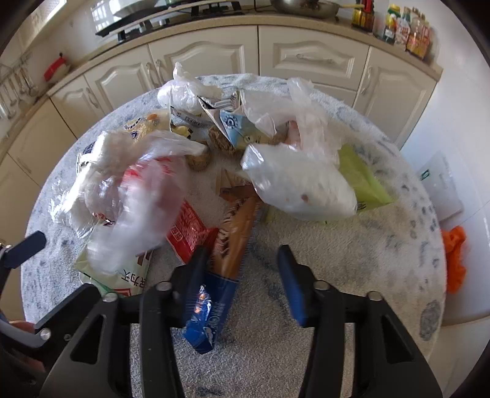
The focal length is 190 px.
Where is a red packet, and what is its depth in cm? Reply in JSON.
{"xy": [189, 233], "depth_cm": 12.3}
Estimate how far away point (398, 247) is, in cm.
11.6
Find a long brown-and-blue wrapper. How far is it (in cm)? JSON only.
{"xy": [227, 251], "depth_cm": 10.7}
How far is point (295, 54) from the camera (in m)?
0.487
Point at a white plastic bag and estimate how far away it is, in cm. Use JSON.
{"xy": [300, 186], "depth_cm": 6.9}
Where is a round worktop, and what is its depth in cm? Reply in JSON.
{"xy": [352, 260], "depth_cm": 11.8}
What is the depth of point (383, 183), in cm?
14.7
